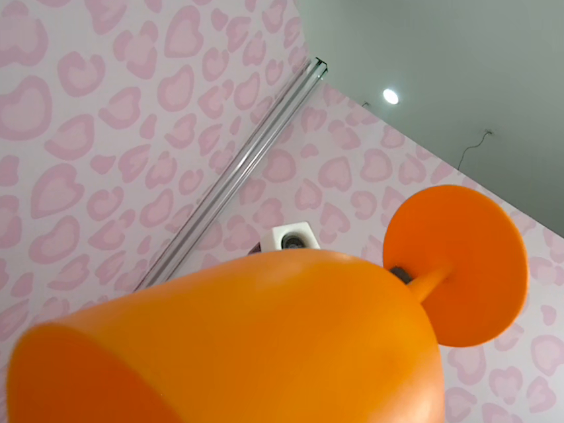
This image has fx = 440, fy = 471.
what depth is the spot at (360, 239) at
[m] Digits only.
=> 0.885
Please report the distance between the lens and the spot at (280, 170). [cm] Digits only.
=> 95.5
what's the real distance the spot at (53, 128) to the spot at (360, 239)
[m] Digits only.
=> 0.531
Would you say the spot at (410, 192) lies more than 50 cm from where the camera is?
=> yes
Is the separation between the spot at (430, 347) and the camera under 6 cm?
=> no
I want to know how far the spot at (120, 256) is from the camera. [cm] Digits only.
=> 82.0
